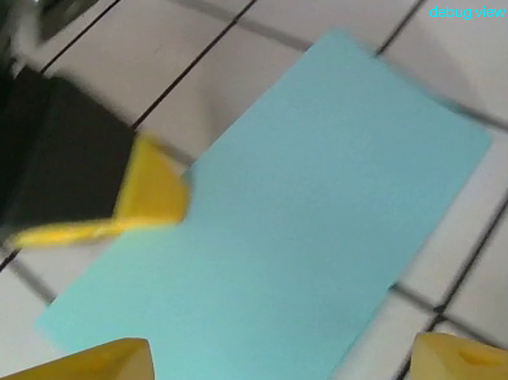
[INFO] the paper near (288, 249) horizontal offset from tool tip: 0.006 meters to the right
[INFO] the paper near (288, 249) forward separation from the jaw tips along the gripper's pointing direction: 0.118 meters
